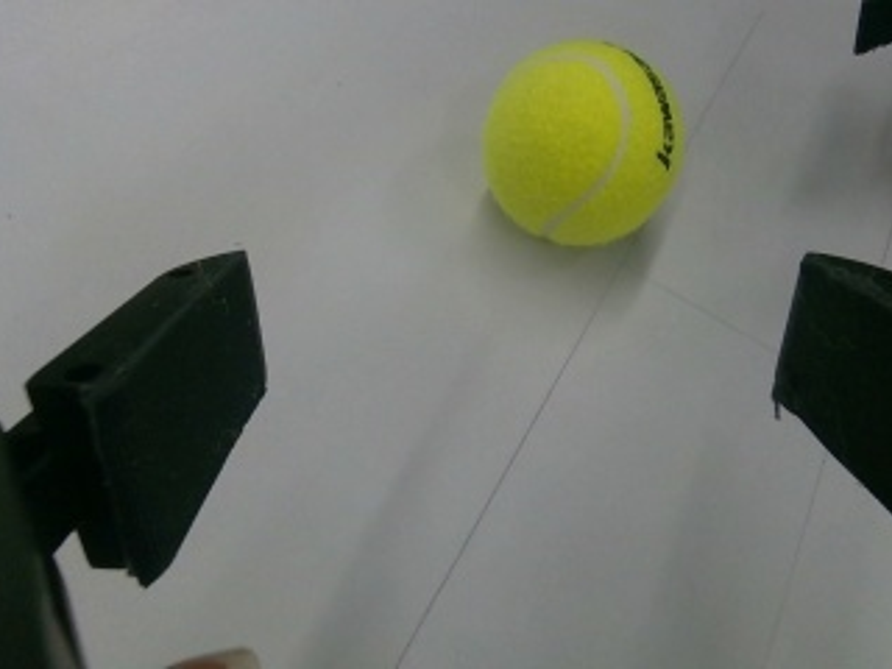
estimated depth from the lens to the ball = 177 millimeters.
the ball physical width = 63 millimeters.
